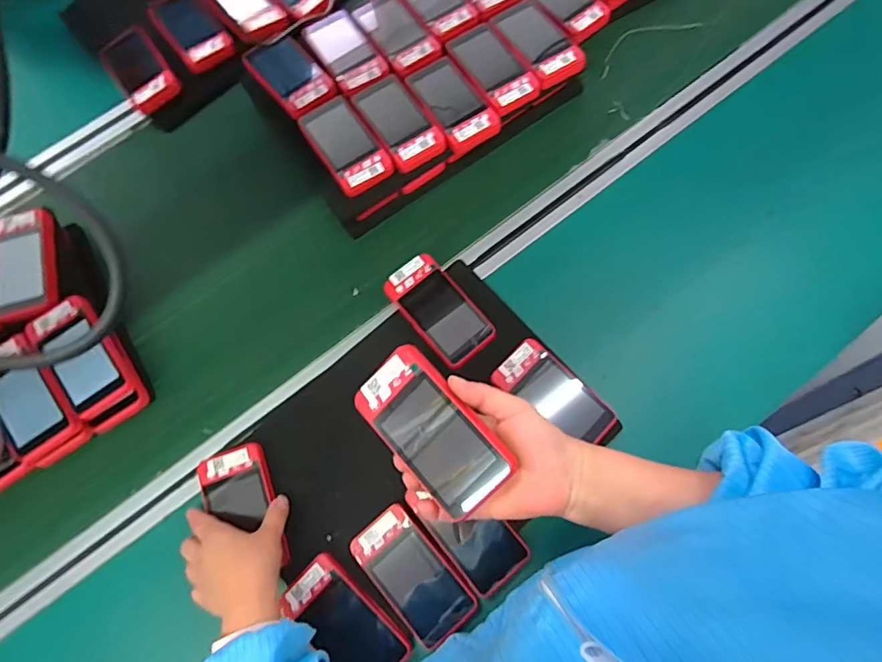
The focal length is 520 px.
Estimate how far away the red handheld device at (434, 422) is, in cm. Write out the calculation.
Edge pixels: (377, 369), (490, 495)
Actual span: about 12.2 cm
Span in the image = sqrt((490 - 377)^2 + (495 - 369)^2) = 169 px
Distance = focal length * actual span / span in the image = 520 * 12.2 / 169 = 37.5 cm
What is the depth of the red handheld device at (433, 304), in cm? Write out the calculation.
Edge pixels: (401, 267), (477, 353)
Actual span: about 12.3 cm
Span in the image = sqrt((477 - 401)^2 + (353 - 267)^2) = 115 px
Distance = focal length * actual span / span in the image = 520 * 12.3 / 115 = 55.6 cm
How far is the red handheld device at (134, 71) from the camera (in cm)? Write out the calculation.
Edge pixels: (116, 38), (165, 105)
Actual span: about 10.4 cm
Span in the image = sqrt((165 - 116)^2 + (105 - 38)^2) = 83 px
Distance = focal length * actual span / span in the image = 520 * 10.4 / 83 = 65.2 cm
